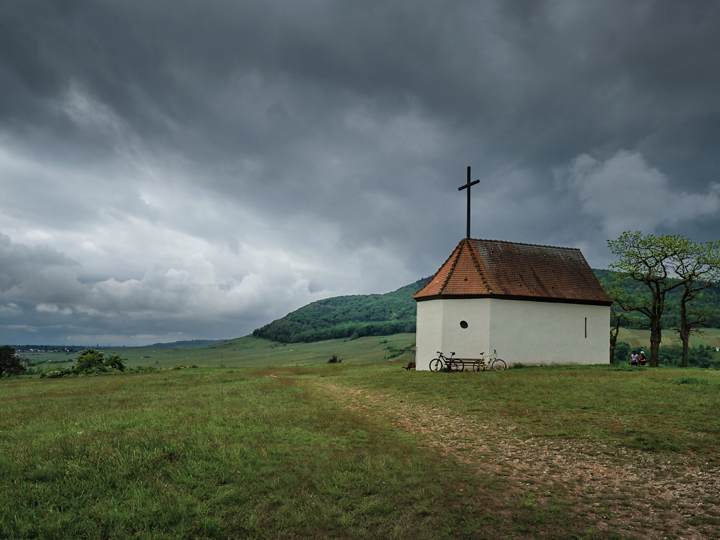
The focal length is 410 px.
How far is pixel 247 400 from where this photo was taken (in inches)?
542

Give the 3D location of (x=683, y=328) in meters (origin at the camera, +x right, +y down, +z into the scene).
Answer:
(23.94, 4.39, 30.79)

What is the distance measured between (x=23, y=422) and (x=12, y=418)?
1.25 m

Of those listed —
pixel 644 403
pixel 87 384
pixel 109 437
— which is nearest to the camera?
pixel 109 437

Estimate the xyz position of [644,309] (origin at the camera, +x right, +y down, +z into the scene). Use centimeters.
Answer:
(2230, 314, 3251)

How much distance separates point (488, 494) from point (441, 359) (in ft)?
62.9

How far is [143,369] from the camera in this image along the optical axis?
1450 inches

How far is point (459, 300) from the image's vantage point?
2582 centimetres

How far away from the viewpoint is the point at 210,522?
194 inches

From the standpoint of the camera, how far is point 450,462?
294 inches

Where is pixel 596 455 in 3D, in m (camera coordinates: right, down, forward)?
(4.46, 3.50, 7.80)

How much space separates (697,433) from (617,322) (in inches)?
1248

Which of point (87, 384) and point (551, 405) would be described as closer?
point (551, 405)

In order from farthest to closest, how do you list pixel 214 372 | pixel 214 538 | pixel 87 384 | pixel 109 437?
pixel 214 372 → pixel 87 384 → pixel 109 437 → pixel 214 538

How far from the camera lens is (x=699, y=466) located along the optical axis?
7038mm

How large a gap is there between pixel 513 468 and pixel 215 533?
16.4 feet

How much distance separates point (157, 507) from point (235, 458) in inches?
72.5

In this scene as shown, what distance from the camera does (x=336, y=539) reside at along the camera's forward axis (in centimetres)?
470

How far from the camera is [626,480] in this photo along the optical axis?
651 centimetres

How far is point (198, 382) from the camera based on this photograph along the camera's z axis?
2184 cm

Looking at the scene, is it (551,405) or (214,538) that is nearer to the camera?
(214,538)

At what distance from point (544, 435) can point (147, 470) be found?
8059 mm
